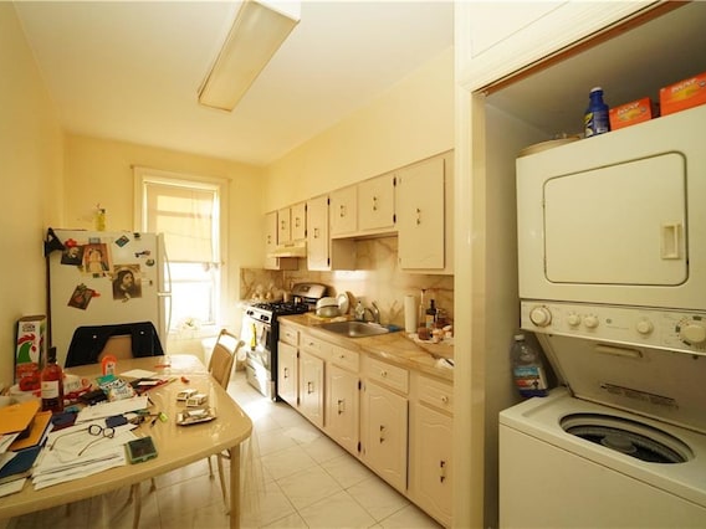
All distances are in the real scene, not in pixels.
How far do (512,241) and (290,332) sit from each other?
7.30 ft

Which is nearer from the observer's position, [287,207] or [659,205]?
[659,205]

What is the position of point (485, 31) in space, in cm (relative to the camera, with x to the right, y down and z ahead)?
(43, -76, 104)

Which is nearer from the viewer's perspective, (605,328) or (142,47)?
(605,328)

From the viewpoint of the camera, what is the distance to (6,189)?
1576 millimetres

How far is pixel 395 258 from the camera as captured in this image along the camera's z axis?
2.69 m

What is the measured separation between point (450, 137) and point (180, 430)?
199 cm

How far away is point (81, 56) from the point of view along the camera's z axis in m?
2.07

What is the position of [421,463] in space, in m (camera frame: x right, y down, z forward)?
(0.37, 1.07, 1.71)

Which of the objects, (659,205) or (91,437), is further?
(91,437)

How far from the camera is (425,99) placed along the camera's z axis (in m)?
2.09

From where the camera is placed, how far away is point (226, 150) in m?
3.81

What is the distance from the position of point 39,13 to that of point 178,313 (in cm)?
297

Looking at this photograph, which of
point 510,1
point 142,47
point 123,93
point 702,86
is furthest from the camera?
point 123,93

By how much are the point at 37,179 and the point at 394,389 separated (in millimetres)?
2768

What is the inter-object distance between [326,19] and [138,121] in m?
2.29

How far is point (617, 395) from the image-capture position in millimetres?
1112

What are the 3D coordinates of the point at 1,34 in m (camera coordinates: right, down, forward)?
(-1.70, -1.11, 1.52)

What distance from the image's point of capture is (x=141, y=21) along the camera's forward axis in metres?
1.77

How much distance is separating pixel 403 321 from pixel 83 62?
9.58 ft

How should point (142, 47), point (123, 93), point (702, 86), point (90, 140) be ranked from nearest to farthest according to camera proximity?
point (702, 86) → point (142, 47) → point (123, 93) → point (90, 140)

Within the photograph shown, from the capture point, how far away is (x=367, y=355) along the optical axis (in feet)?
6.79

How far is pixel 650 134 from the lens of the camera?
2.76 feet
